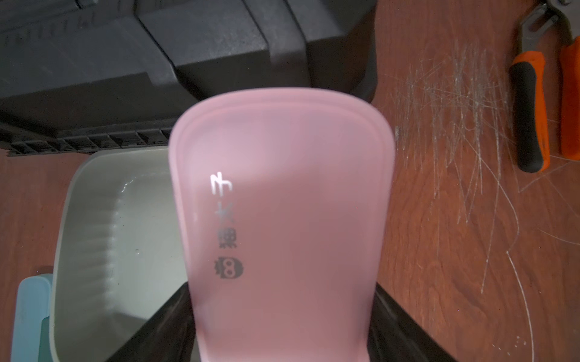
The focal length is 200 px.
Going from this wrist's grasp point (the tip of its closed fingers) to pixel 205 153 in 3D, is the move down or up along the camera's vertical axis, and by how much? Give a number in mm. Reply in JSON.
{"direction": "up", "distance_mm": 59}

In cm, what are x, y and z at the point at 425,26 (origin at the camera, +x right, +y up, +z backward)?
(16.6, 16.6, -23.6)

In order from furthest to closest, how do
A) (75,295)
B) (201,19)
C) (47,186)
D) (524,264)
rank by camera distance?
(47,186) → (75,295) → (524,264) → (201,19)

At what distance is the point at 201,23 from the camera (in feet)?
0.29

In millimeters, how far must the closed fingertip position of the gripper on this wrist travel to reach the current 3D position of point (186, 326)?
41

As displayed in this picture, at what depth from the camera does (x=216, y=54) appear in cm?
9.2

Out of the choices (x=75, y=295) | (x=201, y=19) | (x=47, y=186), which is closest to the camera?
(x=201, y=19)

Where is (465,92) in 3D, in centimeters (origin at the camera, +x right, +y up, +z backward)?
(19.8, 8.8, -21.9)

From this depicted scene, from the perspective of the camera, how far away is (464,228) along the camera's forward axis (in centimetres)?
21.0

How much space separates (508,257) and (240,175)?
28.0 cm

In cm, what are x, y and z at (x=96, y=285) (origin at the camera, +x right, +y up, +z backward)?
(-27.5, -14.7, -30.1)

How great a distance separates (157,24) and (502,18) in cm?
33.4

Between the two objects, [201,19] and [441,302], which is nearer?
[201,19]

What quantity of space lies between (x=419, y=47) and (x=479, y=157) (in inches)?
5.22

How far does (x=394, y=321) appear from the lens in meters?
0.07

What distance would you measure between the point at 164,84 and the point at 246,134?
0.06 metres

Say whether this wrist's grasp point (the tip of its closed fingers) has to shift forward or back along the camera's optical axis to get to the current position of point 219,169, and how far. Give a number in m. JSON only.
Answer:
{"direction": "back", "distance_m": 0.024}

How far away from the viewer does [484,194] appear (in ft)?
0.69

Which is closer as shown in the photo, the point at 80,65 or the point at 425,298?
the point at 80,65

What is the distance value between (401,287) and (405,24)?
0.28 meters

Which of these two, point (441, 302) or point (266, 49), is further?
point (441, 302)

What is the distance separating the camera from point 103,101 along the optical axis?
5.33 inches

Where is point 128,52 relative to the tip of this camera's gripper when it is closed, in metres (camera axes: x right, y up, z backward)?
(-0.076, 0.108, -0.004)

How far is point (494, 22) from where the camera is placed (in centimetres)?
22.0

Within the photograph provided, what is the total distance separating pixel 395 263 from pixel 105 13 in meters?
0.29

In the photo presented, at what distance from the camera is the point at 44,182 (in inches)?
13.92

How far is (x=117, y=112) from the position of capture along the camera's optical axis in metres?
0.15
